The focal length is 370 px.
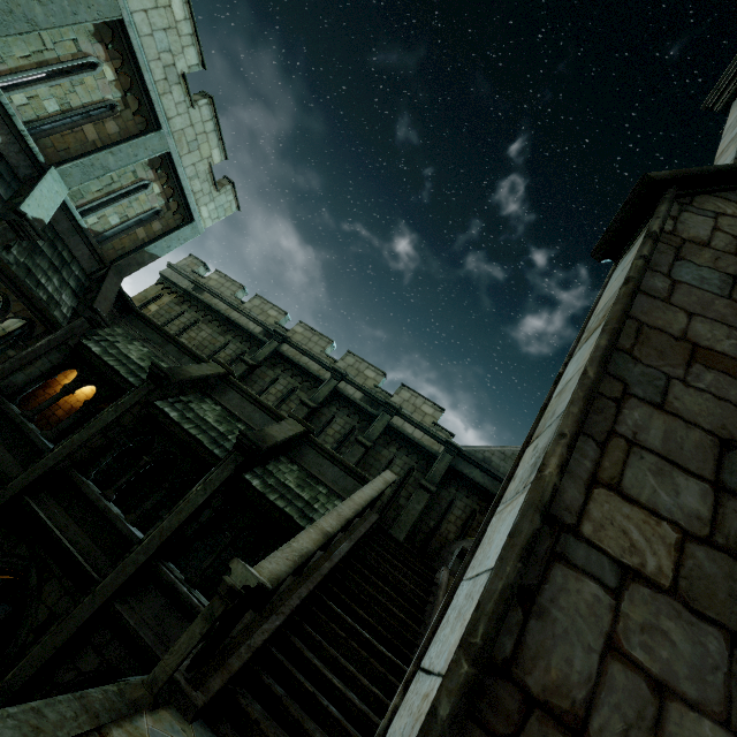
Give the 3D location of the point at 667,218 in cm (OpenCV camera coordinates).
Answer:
(268, -135, 330)

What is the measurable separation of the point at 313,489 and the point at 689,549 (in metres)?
9.23

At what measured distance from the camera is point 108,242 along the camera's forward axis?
39.9 feet

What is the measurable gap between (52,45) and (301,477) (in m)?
12.3

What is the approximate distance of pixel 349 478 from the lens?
10.8m

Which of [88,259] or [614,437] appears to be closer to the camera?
[614,437]

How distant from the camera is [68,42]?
9.06 meters

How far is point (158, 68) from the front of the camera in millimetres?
10688

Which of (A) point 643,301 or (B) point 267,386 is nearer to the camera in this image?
(A) point 643,301

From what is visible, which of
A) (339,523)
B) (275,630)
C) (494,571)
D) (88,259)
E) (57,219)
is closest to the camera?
(494,571)

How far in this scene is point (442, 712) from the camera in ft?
4.19

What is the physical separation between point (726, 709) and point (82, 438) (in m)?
11.7

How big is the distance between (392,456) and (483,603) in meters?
13.4

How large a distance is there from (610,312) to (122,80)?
13.9 meters

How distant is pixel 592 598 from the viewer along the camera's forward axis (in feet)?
5.08

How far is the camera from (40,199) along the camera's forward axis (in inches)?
368

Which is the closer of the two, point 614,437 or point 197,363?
point 614,437

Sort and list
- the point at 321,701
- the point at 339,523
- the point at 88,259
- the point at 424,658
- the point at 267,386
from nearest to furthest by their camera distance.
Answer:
the point at 424,658, the point at 321,701, the point at 339,523, the point at 88,259, the point at 267,386

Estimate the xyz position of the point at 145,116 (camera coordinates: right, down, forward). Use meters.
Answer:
(-6.76, -7.63, 11.17)

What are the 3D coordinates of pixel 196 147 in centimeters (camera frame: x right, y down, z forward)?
(-597, -764, 1277)

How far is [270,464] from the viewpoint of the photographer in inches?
402

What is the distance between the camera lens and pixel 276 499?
916cm

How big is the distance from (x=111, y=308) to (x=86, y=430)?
15.4ft
